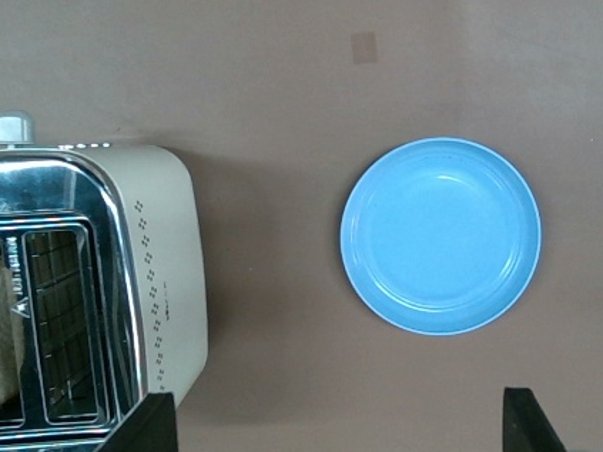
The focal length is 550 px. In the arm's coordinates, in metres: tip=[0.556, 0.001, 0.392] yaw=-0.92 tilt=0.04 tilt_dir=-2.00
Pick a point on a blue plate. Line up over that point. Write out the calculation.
Blue plate: at (441, 233)
Spot straight below the gripper: (360, 208)
Gap right in the picture ≈ 0.082 m
Gap up in the picture ≈ -0.028 m
Picture right, in the arm's axes = (cos(yaw), sin(yaw)) = (cos(-0.92), sin(-0.92)) = (0.606, -0.796)
Picture up, in the arm's axes = (-sin(yaw), cos(yaw)) = (0.796, 0.606)
Move = gap right * picture right + gap up * picture up = 0.082 * (0.606, -0.796) + (-0.028) * (0.796, 0.606) = (0.027, -0.082) m
Target = tip + move = (0.556, 0.001) + (0.027, -0.082) = (0.583, -0.081) m
Length of the move = sqrt(0.027^2 + (-0.082)^2) = 0.086 m
Already lined up (within 0.02 m)? 0.086 >= 0.02, so no
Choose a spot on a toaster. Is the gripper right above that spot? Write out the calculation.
Toaster: at (168, 273)
Spot straight below the gripper: (360, 208)
Gap right in the picture ≈ -0.156 m
Gap up in the picture ≈ -0.035 m
Picture right, in the arm's axes = (cos(yaw), sin(yaw)) = (cos(-0.92), sin(-0.92)) = (0.606, -0.796)
Picture up, in the arm's axes = (-sin(yaw), cos(yaw)) = (0.796, 0.606)
Move = gap right * picture right + gap up * picture up = -0.156 * (0.606, -0.796) + (-0.035) * (0.796, 0.606) = (-0.122, 0.103) m
Target = tip + move = (0.556, 0.001) + (-0.122, 0.103) = (0.434, 0.104) m
Length of the move = sqrt((-0.122)^2 + 0.103^2) = 0.160 m
Lined up (within 0.02 m)? 0.160 >= 0.02, so no
